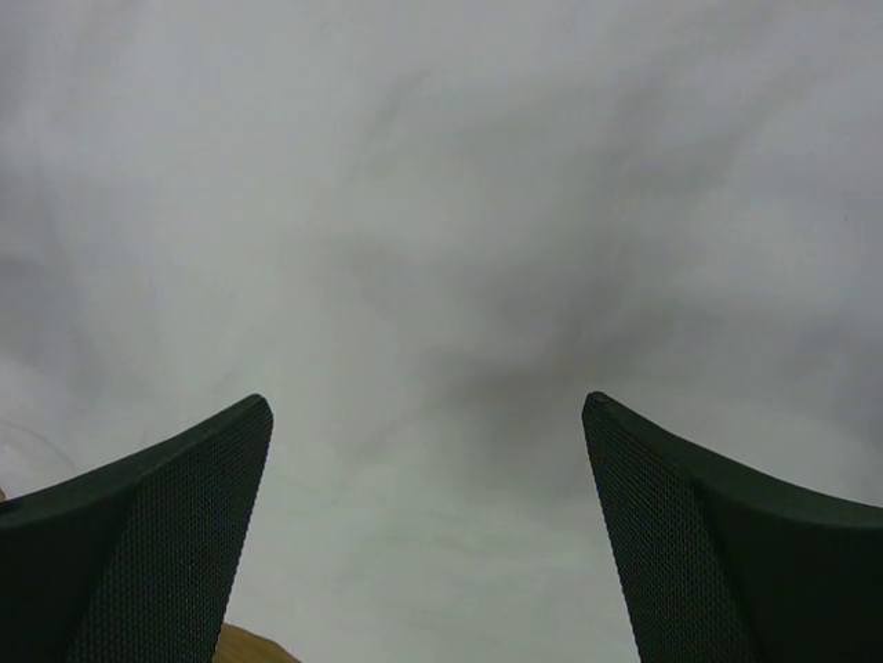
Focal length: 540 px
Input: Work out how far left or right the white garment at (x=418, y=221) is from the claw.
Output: 3 mm left
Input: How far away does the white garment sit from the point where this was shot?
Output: 207 mm
